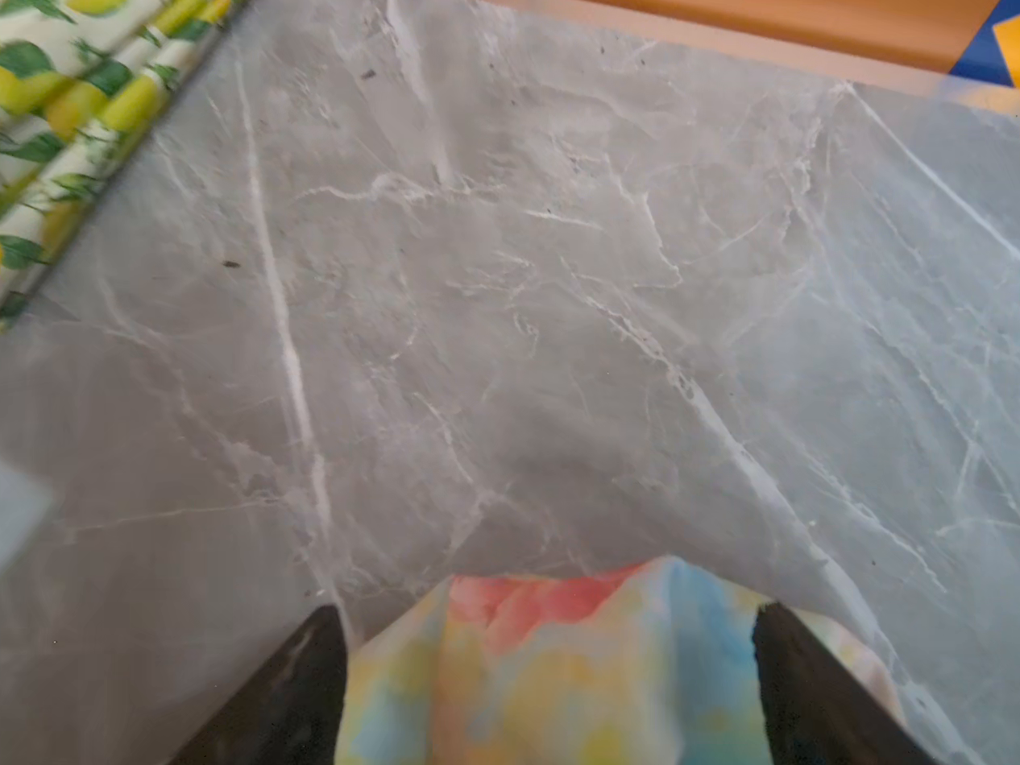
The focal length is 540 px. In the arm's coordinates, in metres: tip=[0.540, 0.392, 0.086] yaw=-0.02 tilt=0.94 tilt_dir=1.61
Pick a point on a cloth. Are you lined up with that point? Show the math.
Cloth: at (17, 68)
Spot straight below the gripper: (560, 628)
Gap right in the image ≈ -0.188 m
Gap up in the image ≈ 0.165 m
Image right, in the arm's axes = (cos(yaw), sin(yaw)) = (cos(-0.02), sin(-0.02)) = (1.000, -0.020)
Image up, in the arm's axes = (-sin(yaw), cos(yaw)) = (0.020, 1.000)
Move = gap right × image right + gap up × image up = -0.188 × (1.000, -0.020) + 0.165 × (0.020, 1.000) = (-0.185, 0.169) m
New position = tip + move = (0.540, 0.392) + (-0.185, 0.169) = (0.355, 0.561) m
Length of the move = √((-0.185)² + 0.169²) = 0.251 m
Lined up (within 0.02 m)? 0.251 ≥ 0.02, so no
